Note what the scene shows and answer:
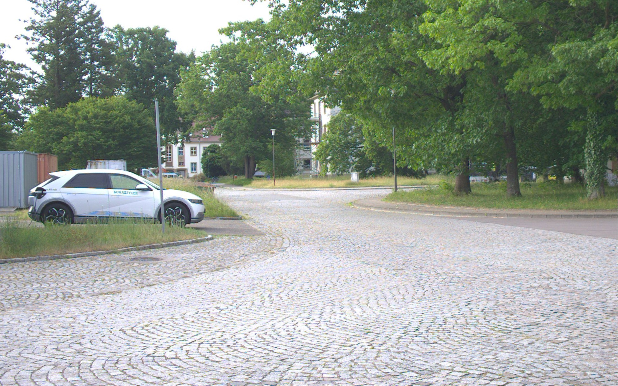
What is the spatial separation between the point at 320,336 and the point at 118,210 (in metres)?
19.4

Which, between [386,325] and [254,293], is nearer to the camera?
[386,325]

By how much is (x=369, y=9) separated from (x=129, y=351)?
33.4m

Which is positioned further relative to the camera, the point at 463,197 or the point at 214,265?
the point at 463,197

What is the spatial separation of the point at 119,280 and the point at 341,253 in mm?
5132

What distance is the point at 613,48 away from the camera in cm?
3029

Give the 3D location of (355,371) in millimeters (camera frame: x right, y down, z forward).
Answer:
(366, 1364, 8320)

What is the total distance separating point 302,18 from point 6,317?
29.1 meters

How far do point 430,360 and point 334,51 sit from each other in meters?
35.0

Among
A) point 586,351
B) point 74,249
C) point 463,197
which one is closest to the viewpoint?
point 586,351

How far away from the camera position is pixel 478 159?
47143 millimetres

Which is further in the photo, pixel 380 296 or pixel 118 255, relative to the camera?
pixel 118 255

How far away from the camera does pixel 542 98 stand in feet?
142

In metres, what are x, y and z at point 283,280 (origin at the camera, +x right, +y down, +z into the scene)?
(-0.33, 1.28, 15.48)

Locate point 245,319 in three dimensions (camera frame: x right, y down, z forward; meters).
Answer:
(-0.62, 1.31, 11.18)

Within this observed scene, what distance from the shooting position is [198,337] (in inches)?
391

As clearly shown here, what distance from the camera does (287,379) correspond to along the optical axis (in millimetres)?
8040

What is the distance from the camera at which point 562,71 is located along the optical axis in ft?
104

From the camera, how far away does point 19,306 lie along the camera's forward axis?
14202 mm

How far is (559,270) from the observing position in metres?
15.9

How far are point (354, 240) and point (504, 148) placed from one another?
52.9 ft

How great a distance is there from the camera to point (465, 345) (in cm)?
955

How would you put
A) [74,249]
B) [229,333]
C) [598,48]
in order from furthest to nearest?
1. [598,48]
2. [74,249]
3. [229,333]
